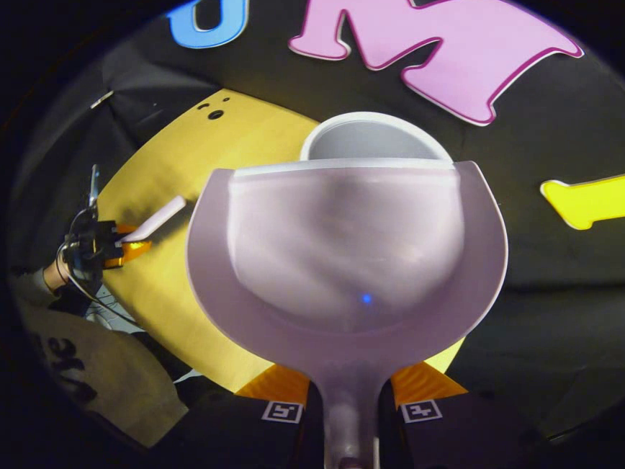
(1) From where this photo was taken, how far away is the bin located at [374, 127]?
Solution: Around 33.1 centimetres.
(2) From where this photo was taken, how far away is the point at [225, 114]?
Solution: Around 56.2 centimetres.
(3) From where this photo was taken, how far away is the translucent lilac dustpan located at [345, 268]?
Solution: Around 15.5 centimetres.
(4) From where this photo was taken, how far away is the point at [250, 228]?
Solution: Around 16.6 centimetres.
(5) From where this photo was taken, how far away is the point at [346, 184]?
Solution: Around 16.0 centimetres.
